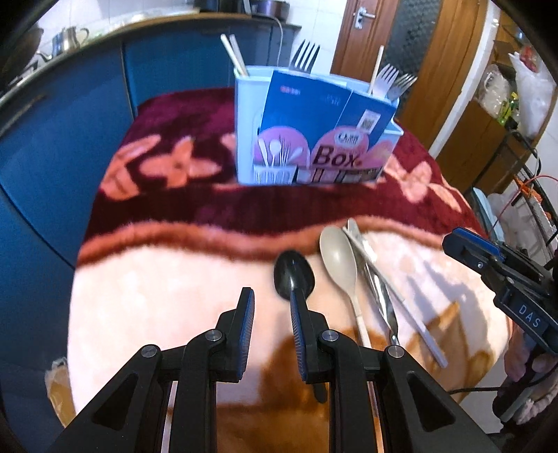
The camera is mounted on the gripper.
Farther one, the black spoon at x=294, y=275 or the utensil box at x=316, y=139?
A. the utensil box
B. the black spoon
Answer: A.
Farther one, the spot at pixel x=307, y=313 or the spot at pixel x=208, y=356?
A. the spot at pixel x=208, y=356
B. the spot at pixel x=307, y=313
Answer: B.
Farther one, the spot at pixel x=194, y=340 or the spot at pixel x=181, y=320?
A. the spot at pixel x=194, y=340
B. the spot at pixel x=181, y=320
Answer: B.
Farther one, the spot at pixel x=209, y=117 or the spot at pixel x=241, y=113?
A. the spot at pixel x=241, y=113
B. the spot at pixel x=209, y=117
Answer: B.
